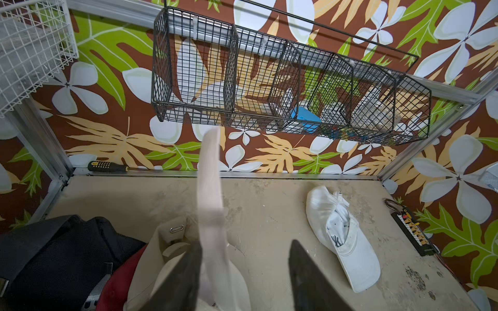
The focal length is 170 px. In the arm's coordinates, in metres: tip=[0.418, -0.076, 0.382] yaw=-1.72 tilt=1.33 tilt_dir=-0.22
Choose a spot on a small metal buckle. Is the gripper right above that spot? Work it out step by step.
Small metal buckle: at (176, 229)
Going straight down, the gripper lands: below the picture
Offset right in the picture ≈ -0.073 m
Offset up in the picture ≈ 0.123 m
Picture right, in the arm's axes = (cos(yaw), sin(yaw)) = (cos(-1.72), sin(-1.72)) = (-0.149, -0.989)
Picture up, in the arm's axes = (-sin(yaw), cos(yaw)) = (0.989, -0.149)
Move = offset right × picture right + offset up × picture up = -0.073 × (-0.149, -0.989) + 0.123 × (0.989, -0.149) = (0.133, 0.054) m
Target = tip + move = (0.418, -0.076) + (0.133, 0.054) = (0.551, -0.022) m
Distance to move = √(0.133² + 0.054²) = 0.144 m
Lined up (within 0.02 m)? 0.144 ≥ 0.02, so no
